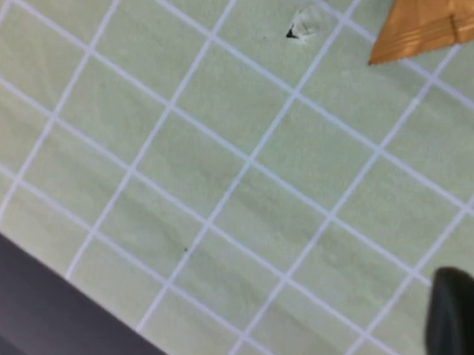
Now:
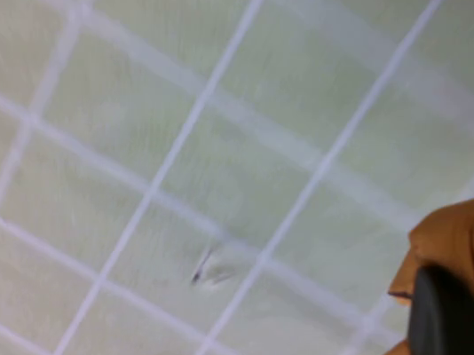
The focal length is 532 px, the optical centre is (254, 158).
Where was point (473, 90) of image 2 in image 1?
out of view
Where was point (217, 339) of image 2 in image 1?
[299, 90]
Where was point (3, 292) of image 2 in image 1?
[136, 46]
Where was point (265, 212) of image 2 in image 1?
out of view
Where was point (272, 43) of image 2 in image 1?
out of view
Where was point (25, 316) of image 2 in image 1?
[151, 68]
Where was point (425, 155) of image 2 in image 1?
out of view
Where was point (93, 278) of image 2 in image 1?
[206, 34]
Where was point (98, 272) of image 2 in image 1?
[210, 29]
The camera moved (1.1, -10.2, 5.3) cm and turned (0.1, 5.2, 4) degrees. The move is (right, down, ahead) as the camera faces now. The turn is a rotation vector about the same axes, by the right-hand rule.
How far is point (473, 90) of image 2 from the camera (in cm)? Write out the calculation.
Same point in image 1: out of view, so can't triangulate
Estimated depth ~ 16.8 cm
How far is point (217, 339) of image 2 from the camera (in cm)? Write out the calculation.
Same point in image 1: (299, 90)
Lens distortion: small
Corrected for the turn = (299, 90) rotated by (-0.1, -5.2, -4) degrees = (246, 90)
Disparity in y = 90 - 339 = -249 px
Pixels from centre = 90 - 158 = -68 px
Depth = (focal length * move down - pixels from centre * move ahead) / disparity = (532 * (-10.2) - (-68) * 5.3) / (-249) = (-5426.4 - (-360.4)) / (-249) = -5066 / (-249) = 20.3 cm
